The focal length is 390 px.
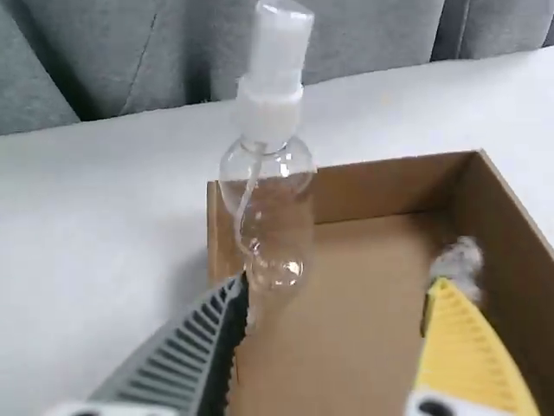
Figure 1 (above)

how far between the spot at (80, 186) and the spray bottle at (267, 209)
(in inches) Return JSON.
{"result_in": 7.2}
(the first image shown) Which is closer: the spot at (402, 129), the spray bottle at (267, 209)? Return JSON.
{"result": "spray bottle at (267, 209)"}
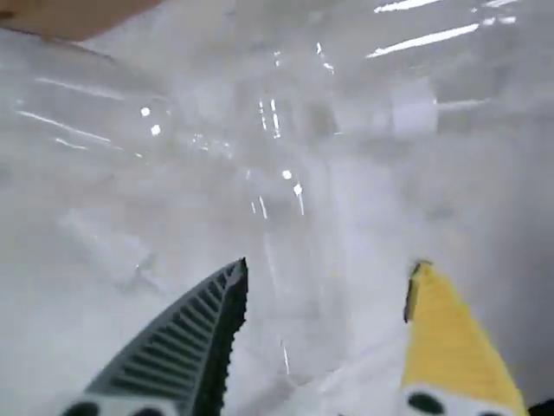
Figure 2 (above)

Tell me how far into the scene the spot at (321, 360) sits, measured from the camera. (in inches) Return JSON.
{"result_in": 8.5}
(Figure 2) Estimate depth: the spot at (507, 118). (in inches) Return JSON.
{"result_in": 7.1}
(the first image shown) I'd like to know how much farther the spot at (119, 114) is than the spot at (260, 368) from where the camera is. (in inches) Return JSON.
{"result_in": 5.8}
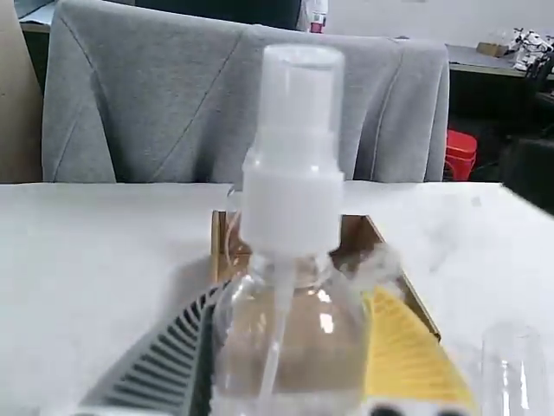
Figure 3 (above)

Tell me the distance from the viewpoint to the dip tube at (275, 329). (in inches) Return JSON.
{"result_in": 3.7}
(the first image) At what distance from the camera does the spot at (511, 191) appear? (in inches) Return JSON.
{"result_in": 8.0}
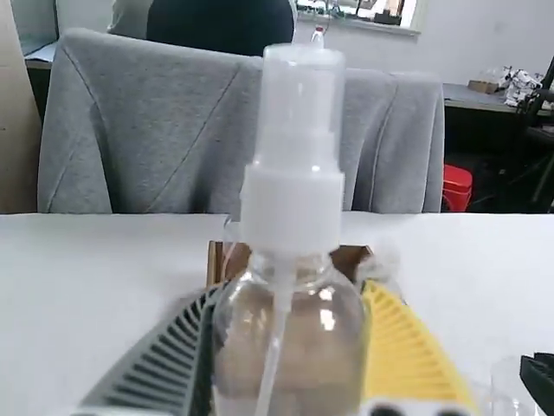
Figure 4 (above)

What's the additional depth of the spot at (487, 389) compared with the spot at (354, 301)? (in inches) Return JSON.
{"result_in": 8.1}
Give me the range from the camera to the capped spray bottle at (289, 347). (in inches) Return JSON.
{"result_in": 3.6}
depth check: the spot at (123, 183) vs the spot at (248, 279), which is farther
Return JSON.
{"result": "spot at (123, 183)"}
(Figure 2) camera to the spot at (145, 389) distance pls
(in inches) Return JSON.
{"result_in": 3.1}
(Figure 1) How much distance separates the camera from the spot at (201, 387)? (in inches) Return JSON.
{"result_in": 3.2}
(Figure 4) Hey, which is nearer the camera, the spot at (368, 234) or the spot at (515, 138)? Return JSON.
{"result": "spot at (368, 234)"}
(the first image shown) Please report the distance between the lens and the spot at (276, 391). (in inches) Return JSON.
{"result_in": 7.9}
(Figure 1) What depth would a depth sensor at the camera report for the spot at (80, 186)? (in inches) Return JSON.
{"result_in": 11.6}
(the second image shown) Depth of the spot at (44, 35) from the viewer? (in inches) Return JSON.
{"result_in": 6.1}
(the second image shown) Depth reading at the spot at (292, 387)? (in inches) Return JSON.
{"result_in": 8.7}
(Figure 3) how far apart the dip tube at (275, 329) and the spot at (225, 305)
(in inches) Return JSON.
{"result_in": 0.6}
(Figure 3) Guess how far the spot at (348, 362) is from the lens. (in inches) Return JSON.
{"result_in": 3.7}
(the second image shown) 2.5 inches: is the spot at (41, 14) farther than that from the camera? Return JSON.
{"result": true}
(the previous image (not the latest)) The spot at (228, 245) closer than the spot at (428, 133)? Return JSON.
{"result": true}
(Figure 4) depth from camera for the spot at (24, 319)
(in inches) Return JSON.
{"result_in": 12.9}
